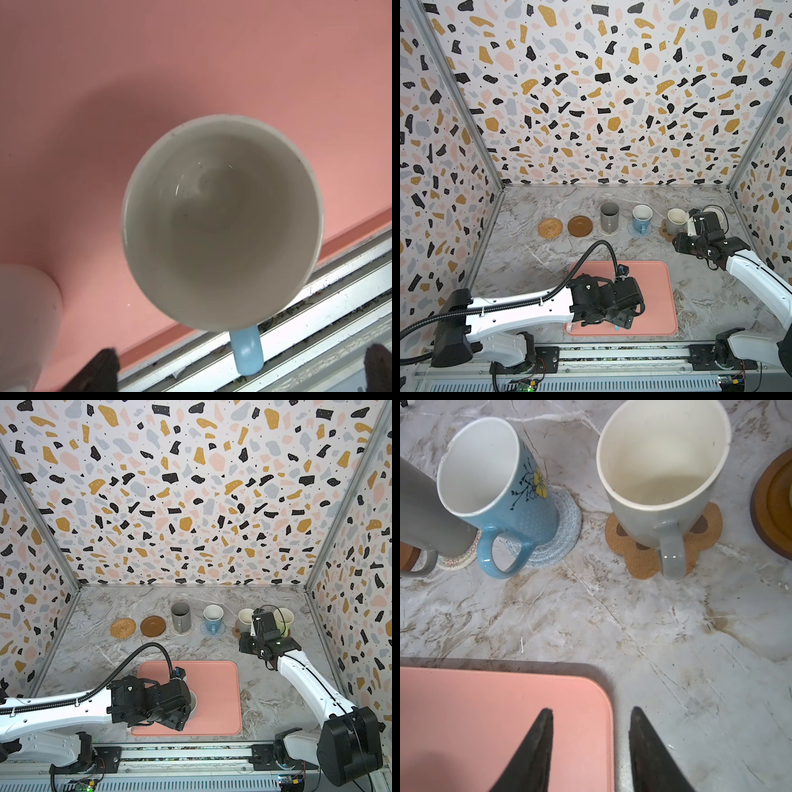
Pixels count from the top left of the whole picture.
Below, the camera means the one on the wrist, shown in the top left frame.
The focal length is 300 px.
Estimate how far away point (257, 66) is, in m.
0.220
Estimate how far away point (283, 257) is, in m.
0.146
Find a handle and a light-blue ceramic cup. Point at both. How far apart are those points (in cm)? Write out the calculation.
Handle: pixel (248, 353), depth ≈ 13.9 cm
Light-blue ceramic cup: pixel (223, 220), depth ≈ 22.5 cm
Gap in the image plane ≈ 5.4 cm
Depth gap = 22.5 - 13.9 = 8.6 cm
Straight-line distance = √(gap in the image plane² + depth gap²) = √(5.4² + 8.6²) = 10.2 cm
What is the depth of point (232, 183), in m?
0.222
